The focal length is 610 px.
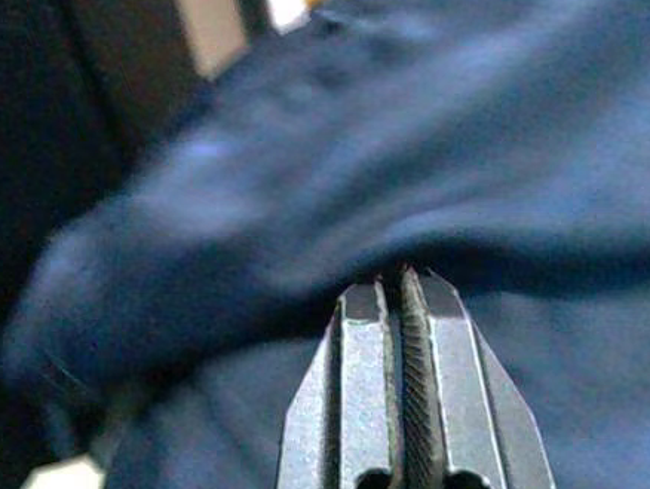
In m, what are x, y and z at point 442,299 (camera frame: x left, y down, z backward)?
(-0.017, 0.008, -0.088)

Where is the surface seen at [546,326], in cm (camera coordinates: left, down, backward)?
(-3.6, 1.3, -10.0)

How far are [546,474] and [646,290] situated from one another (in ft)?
0.147

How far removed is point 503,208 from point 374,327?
0.035 m

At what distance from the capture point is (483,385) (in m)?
0.075

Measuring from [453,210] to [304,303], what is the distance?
3.0 cm

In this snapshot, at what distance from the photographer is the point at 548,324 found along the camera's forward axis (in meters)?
0.100

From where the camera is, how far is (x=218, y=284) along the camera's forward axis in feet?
0.354

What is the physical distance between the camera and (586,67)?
0.378ft

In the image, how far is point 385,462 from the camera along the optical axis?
0.066m

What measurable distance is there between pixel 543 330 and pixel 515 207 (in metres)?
0.021

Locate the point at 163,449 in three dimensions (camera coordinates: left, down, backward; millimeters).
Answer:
(28, 35, -106)

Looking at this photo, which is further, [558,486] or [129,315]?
[129,315]

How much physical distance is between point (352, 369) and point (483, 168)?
51 mm

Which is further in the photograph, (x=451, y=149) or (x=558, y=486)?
(x=451, y=149)

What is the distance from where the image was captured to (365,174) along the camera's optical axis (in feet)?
0.375

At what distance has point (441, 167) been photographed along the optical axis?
113 millimetres

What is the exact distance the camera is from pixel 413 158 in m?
0.115

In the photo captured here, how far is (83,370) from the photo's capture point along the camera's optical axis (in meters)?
0.122

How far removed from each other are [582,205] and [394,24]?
8.5cm
